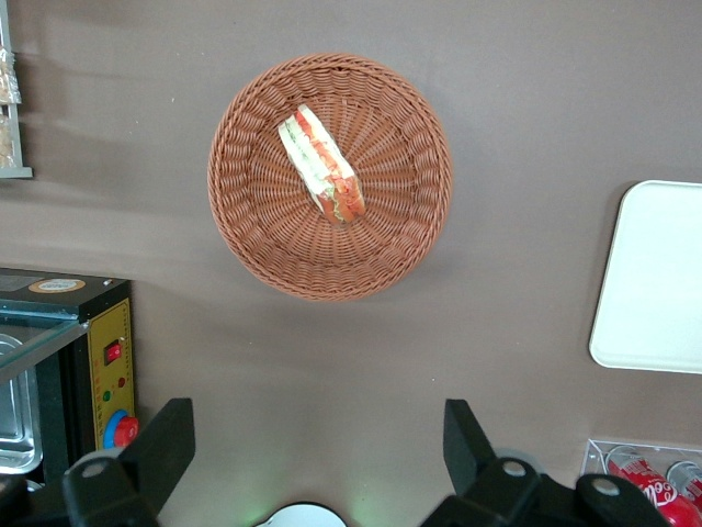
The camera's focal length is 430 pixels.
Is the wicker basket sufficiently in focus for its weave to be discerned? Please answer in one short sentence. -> Yes, the basket is in focus and its weave is clearly discernible.
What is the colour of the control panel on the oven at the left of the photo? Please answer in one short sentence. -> The control panel is yellow.
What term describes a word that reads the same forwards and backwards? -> A palindrome
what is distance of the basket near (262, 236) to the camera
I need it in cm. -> approximately 56.9 cm
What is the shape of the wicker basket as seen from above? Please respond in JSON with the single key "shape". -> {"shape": "round"}
